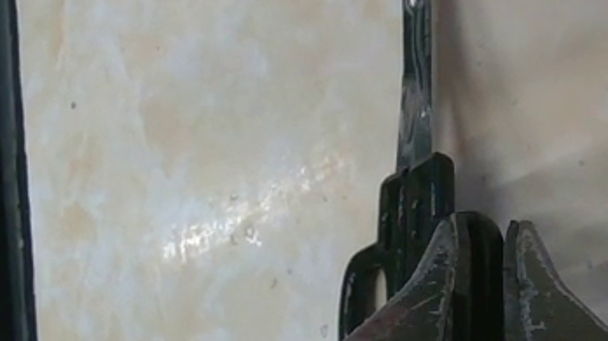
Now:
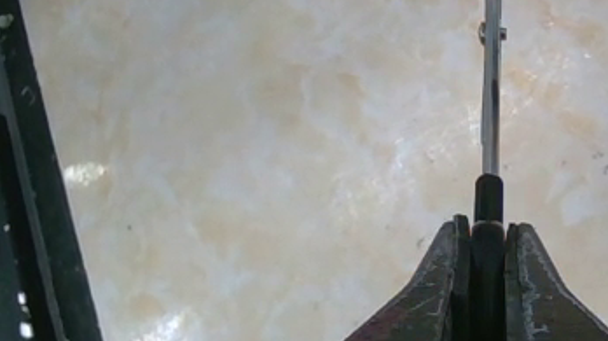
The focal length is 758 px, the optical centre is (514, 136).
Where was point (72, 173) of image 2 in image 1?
[26, 18]
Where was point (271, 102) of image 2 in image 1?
out of view
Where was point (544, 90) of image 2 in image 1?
out of view
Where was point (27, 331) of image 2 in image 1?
out of view
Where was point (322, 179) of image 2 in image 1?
[307, 70]
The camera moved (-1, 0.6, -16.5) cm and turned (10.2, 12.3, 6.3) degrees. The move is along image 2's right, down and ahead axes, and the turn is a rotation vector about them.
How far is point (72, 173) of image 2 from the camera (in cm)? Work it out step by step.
In image 1: (26, 18)
Lens distortion: too large to triangulate
Depth by eye ≈ 41.8 cm
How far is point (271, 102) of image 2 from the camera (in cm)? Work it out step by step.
In image 1: out of view, so can't triangulate
Depth by eye ≈ 38.1 cm
